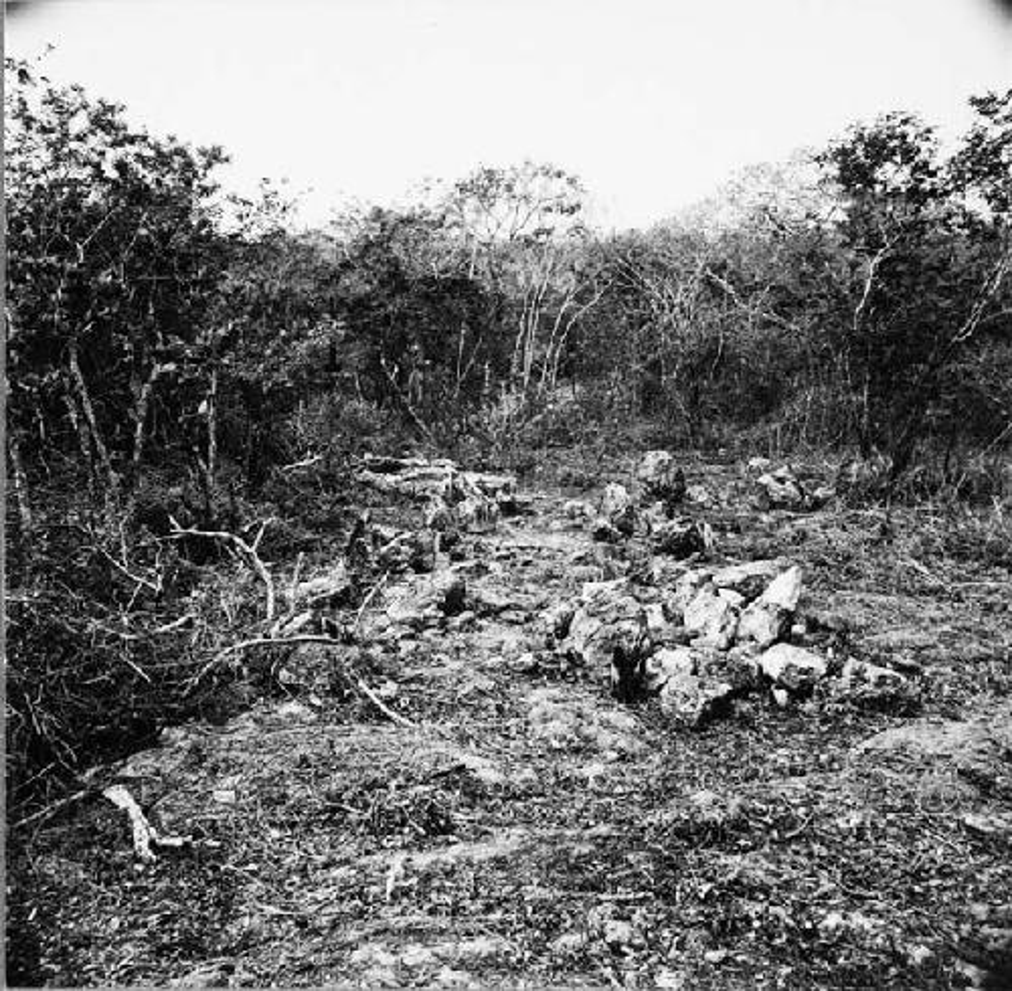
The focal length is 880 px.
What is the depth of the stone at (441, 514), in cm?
732.4
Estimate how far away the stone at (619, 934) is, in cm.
233.6
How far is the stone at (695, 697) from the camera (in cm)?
376.4
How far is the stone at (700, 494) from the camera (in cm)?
843.8
